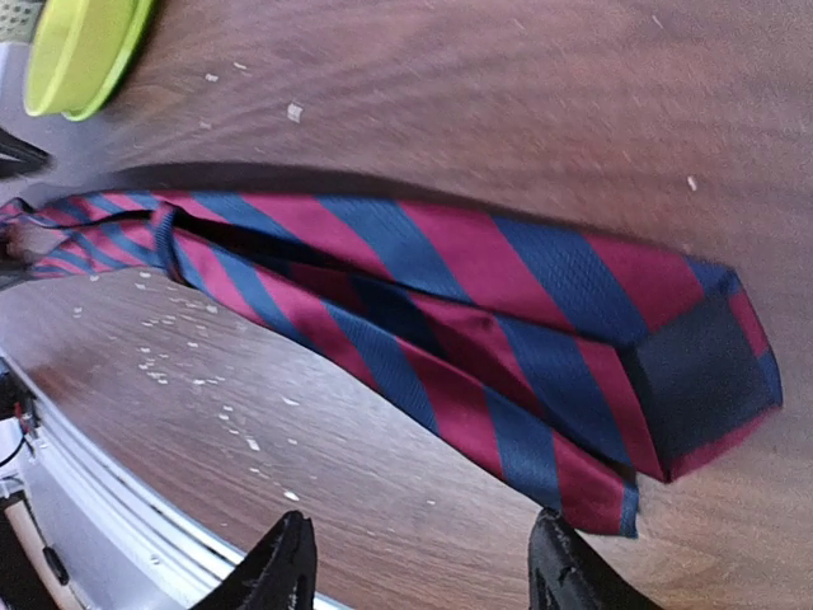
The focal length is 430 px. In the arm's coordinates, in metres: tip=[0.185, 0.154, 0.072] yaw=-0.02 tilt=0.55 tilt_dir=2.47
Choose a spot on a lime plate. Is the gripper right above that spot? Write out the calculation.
Lime plate: at (140, 19)
Spot straight below the gripper: (484, 453)
Gap right in the picture ≈ -0.195 m
Gap up in the picture ≈ 0.221 m
Picture right, in the arm's axes = (cos(yaw), sin(yaw)) = (cos(-0.02), sin(-0.02)) = (1.000, -0.020)
Picture up, in the arm's axes = (-sin(yaw), cos(yaw)) = (0.020, 1.000)
Move = gap right × picture right + gap up × picture up = -0.195 × (1.000, -0.020) + 0.221 × (0.020, 1.000) = (-0.191, 0.225) m
Goal = tip + move = (0.185, 0.154) + (-0.191, 0.225) = (-0.006, 0.379) m
Length of the move = √((-0.191)² + 0.225²) = 0.295 m
Lined up (within 0.02 m)? 0.295 ≥ 0.02, so no
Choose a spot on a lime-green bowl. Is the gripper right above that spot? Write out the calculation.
Lime-green bowl: at (80, 34)
Spot straight below the gripper: (484, 453)
Gap right in the picture ≈ -0.205 m
Gap up in the picture ≈ 0.204 m
Picture right, in the arm's axes = (cos(yaw), sin(yaw)) = (cos(-0.02), sin(-0.02)) = (1.000, -0.020)
Picture up, in the arm's axes = (-sin(yaw), cos(yaw)) = (0.020, 1.000)
Move = gap right × picture right + gap up × picture up = -0.205 × (1.000, -0.020) + 0.204 × (0.020, 1.000) = (-0.201, 0.208) m
Goal = tip + move = (0.185, 0.154) + (-0.201, 0.208) = (-0.016, 0.362) m
Length of the move = √((-0.201)² + 0.208²) = 0.289 m
Lined up (within 0.02 m)? 0.289 ≥ 0.02, so no
